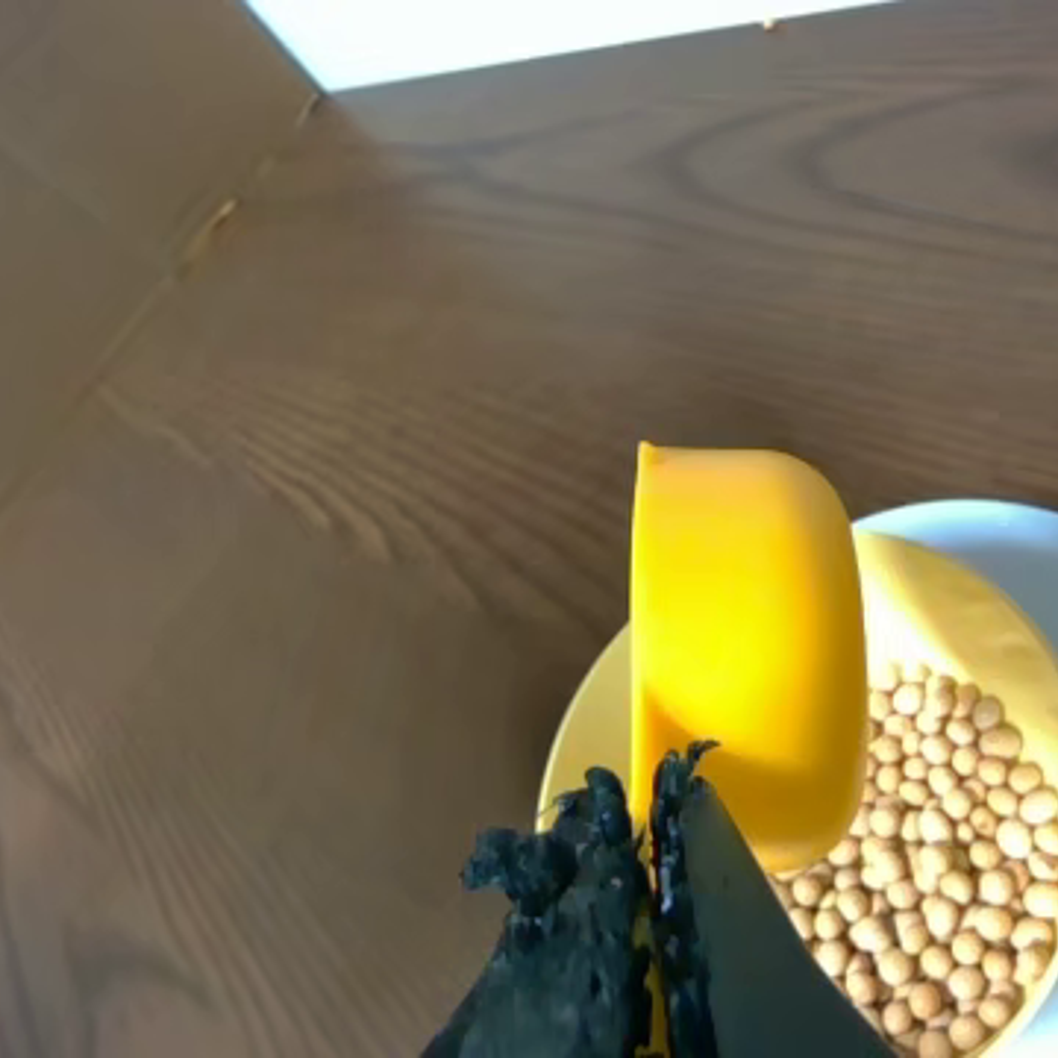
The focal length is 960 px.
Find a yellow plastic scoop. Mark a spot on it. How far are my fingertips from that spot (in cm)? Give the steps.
Where the fingertips would meet: pixel (611, 874), depth: about 9.5 cm
Yellow plastic scoop: pixel (745, 568), depth: about 12.4 cm
Forward = object depth - fingertip depth = 12.4 - 9.5 = 2.9 cm
Right of the fingertips: about 1.7 cm
Down from the fingertips: about -2.9 cm
Total distance = sqrt(forward^2 + right^2 + down^2) = sqrt(2.9^2 + 1.7^2 + (-2.9)^2) = 4.4 cm
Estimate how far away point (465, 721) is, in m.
0.37
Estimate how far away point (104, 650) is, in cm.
55.5
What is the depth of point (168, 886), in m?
0.42
